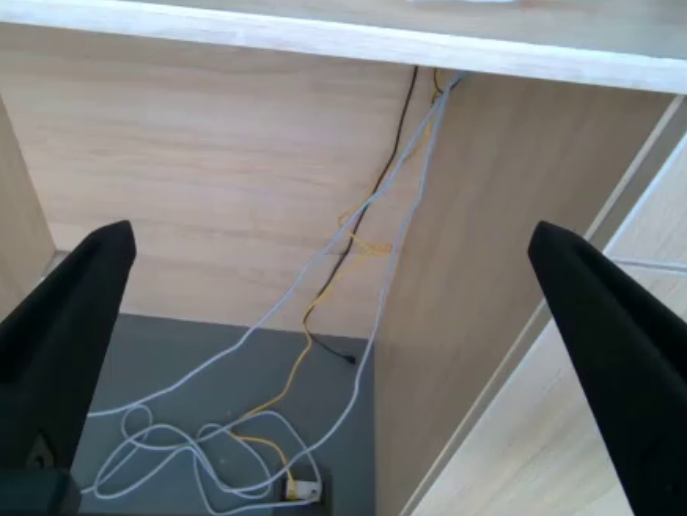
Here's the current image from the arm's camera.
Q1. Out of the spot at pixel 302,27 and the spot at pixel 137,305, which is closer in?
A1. spot at pixel 302,27

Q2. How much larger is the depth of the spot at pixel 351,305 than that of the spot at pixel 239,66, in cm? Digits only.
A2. 37.2

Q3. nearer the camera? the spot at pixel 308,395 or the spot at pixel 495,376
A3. spot at pixel 495,376

